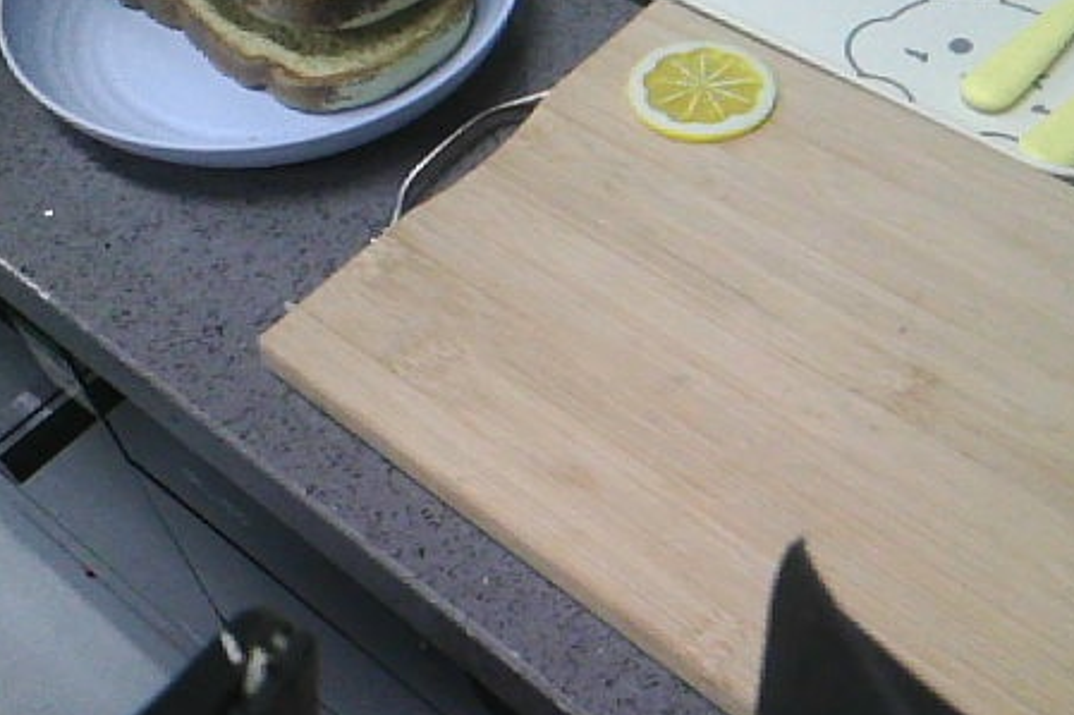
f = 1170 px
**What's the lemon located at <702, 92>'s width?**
Approximately 2.2 inches

